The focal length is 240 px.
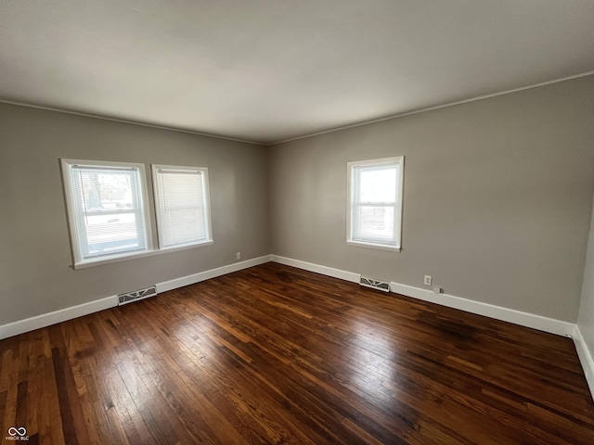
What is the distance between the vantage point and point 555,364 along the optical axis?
202cm

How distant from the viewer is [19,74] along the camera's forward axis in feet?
6.42

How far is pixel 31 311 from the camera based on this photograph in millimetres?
2709

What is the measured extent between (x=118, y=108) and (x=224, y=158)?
1.79 metres

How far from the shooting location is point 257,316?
2.94 m

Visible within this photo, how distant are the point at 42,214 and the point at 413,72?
417 cm

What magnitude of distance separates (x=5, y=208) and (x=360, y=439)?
154 inches

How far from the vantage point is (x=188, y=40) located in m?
1.59

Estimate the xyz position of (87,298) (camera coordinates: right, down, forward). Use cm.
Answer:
(-269, 97, 307)

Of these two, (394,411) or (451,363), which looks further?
(451,363)

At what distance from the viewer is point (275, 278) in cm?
427

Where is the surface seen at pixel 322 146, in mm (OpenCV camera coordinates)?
(448, -1329, 4195)

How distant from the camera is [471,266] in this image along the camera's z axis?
2.87m

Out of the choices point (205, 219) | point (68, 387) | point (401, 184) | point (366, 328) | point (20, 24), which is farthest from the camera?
point (205, 219)

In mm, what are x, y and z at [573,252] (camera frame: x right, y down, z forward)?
(2683, 293, 2320)

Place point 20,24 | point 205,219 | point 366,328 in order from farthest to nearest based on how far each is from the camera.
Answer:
point 205,219 → point 366,328 → point 20,24

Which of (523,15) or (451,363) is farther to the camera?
(451,363)

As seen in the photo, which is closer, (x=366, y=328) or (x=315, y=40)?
(x=315, y=40)

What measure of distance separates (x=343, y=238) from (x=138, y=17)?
3.51 m

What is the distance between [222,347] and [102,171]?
277 centimetres

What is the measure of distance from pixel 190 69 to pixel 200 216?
2674 millimetres

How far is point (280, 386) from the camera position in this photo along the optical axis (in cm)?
185

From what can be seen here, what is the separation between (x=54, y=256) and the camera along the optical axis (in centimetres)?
283
